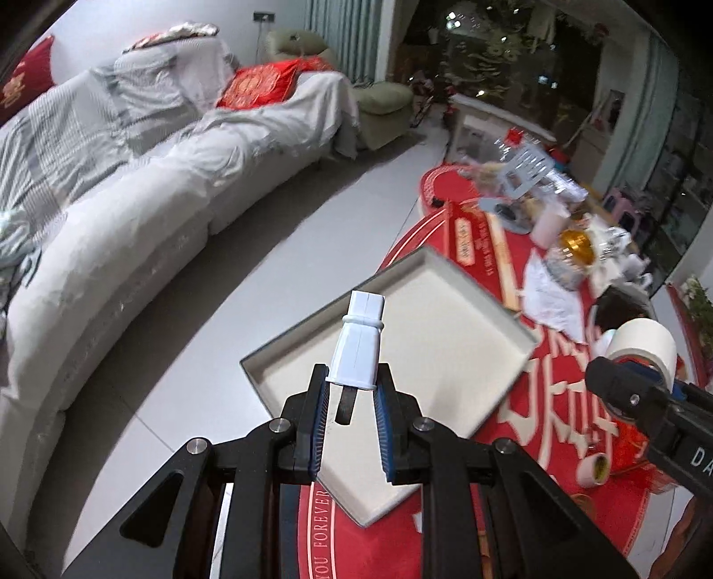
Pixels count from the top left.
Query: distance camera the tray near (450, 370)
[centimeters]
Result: 30.2 cm
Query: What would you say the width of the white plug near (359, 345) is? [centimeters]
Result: 1.6 cm
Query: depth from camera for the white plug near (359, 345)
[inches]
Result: 4.0 in
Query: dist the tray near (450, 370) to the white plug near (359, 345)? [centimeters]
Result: 23.8 cm
